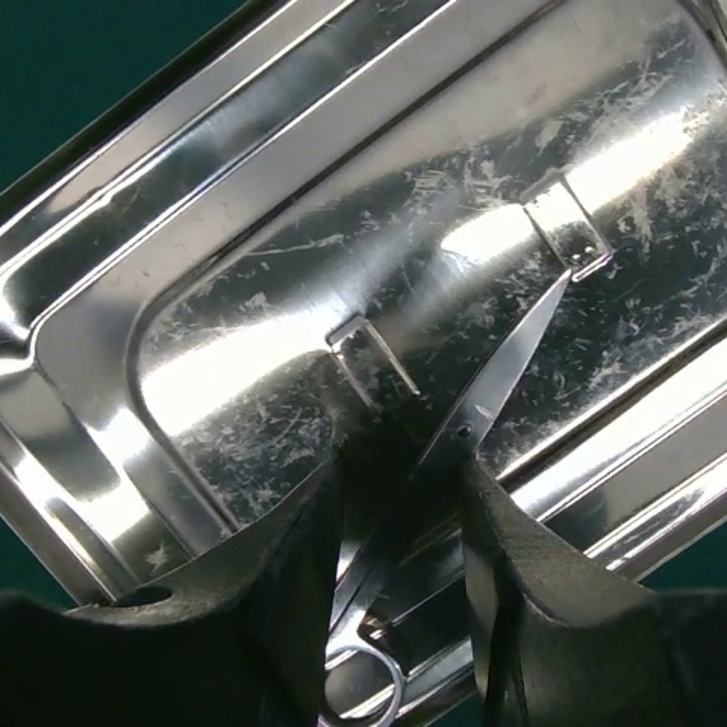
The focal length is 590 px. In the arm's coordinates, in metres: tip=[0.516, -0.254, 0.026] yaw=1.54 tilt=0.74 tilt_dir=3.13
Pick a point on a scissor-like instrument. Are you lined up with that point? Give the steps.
Scissor-like instrument: at (467, 424)
Spot straight below the gripper: (403, 463)
Error right in the picture ≈ 0.016 m
Error up in the picture ≈ 0.010 m
Picture right, in the arm's axes = (cos(yaw), sin(yaw)) = (cos(1.54), sin(1.54)) = (0.031, 1.000)
Picture up, in the arm's axes = (-sin(yaw), cos(yaw)) = (-1.000, 0.031)
Move = error right × picture right + error up × picture up = 0.016 × (0.031, 1.000) + 0.010 × (-1.000, 0.031) = (-0.010, 0.016) m
Target = tip + move = (0.516, -0.254) + (-0.010, 0.016) = (0.506, -0.238) m
Distance to move = √((-0.010)² + 0.016²) = 0.019 m
Lined up (within 0.02 m)? 0.019 < 0.02, so yes
